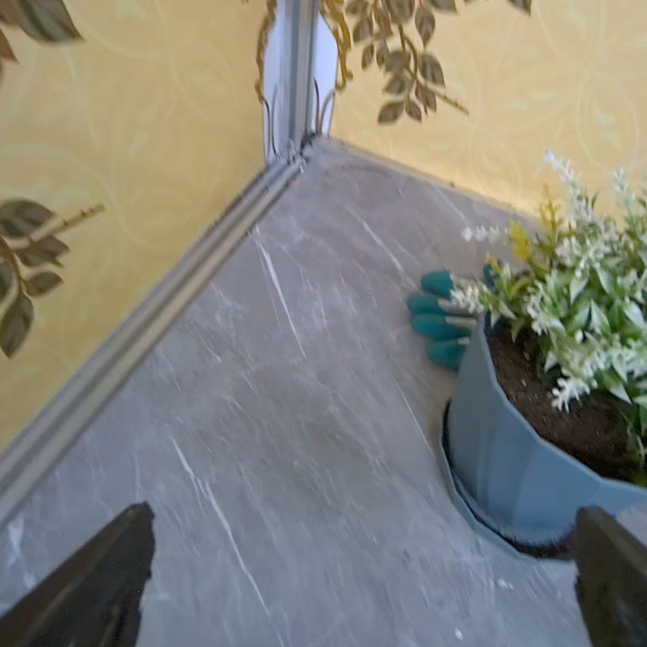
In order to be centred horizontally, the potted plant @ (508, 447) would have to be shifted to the left.
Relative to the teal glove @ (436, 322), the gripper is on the left.
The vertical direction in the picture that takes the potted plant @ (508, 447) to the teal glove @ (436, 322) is up.
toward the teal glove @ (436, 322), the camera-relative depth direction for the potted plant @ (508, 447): farther
